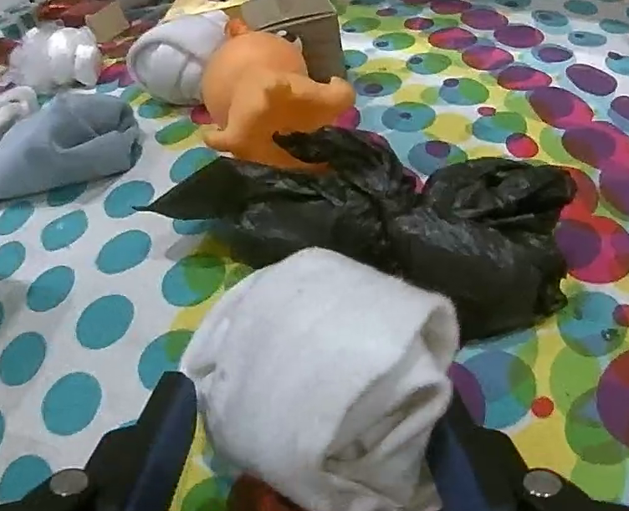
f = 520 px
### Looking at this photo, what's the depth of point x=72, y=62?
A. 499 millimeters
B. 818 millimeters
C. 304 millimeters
C. 304 millimeters

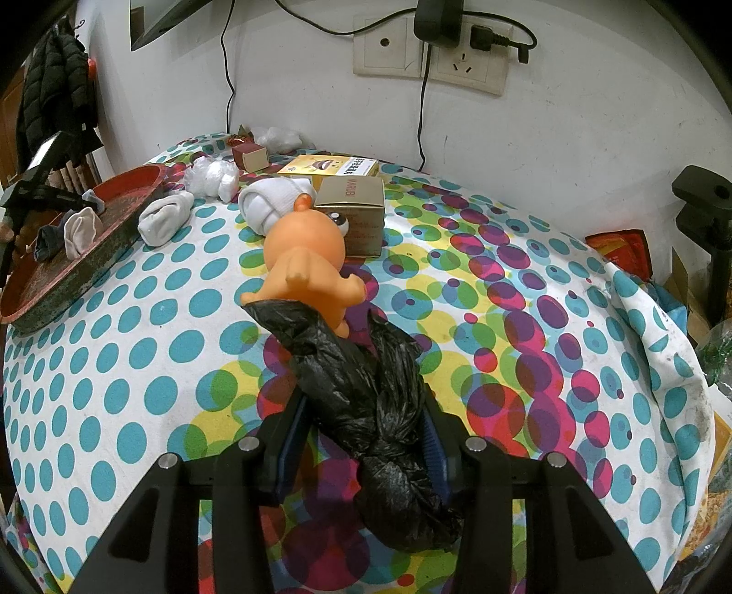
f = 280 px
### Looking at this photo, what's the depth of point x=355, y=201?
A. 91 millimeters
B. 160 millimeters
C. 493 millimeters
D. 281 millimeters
B. 160 millimeters

